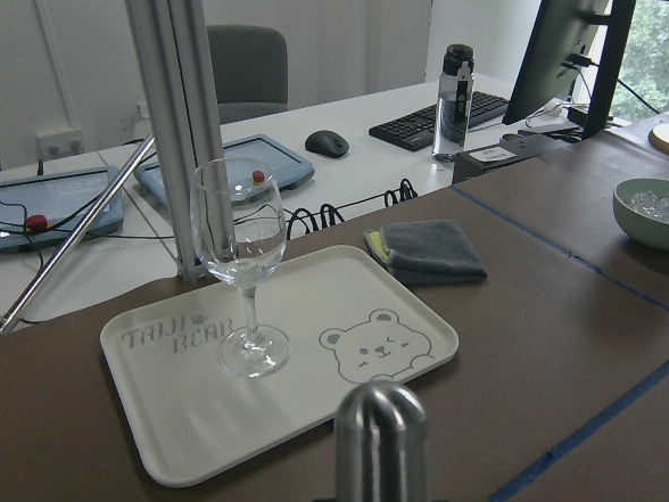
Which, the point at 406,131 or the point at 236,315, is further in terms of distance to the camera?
the point at 406,131

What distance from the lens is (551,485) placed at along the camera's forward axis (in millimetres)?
407

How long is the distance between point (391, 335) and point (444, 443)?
0.432 feet

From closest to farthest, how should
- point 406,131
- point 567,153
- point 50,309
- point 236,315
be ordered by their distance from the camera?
point 236,315 → point 50,309 → point 567,153 → point 406,131

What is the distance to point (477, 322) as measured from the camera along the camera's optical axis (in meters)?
0.561

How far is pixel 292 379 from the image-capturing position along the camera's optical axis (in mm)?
495

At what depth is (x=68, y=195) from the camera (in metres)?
0.995

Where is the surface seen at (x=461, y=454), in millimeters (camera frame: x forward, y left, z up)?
(430, -103, -166)

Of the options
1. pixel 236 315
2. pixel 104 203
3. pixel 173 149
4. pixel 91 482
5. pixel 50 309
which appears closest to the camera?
pixel 91 482

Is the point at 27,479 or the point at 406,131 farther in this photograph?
the point at 406,131

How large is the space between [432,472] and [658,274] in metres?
0.409

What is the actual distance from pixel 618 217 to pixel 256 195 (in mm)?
509

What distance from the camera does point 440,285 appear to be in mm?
615

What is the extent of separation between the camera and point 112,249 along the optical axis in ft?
2.821

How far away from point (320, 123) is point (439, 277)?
813 millimetres

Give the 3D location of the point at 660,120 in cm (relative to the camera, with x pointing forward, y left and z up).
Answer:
(106.6, -66.8, 26.8)

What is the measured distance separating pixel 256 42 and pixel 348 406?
1764 millimetres

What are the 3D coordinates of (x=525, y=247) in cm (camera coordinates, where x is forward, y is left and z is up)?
(68.2, -24.7, 0.4)

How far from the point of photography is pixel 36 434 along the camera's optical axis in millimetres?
446

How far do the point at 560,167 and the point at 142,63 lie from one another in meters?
0.686

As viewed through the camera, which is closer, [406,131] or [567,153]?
[567,153]

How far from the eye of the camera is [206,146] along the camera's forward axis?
537mm

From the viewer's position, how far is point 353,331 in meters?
0.547
